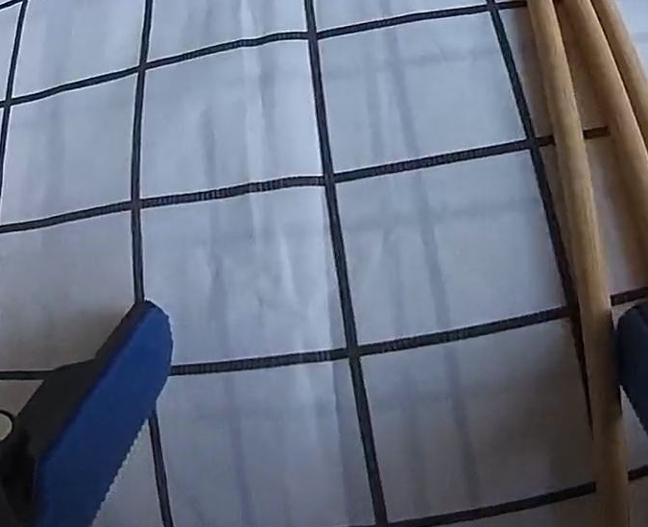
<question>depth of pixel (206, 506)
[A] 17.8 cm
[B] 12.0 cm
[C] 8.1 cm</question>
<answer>[B]</answer>
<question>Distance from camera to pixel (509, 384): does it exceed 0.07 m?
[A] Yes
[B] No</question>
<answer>[A]</answer>
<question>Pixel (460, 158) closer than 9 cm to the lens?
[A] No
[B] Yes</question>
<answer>[A]</answer>
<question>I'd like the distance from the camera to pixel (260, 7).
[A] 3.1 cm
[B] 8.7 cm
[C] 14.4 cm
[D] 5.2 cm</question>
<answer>[C]</answer>
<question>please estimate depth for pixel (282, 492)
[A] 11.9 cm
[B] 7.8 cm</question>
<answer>[A]</answer>
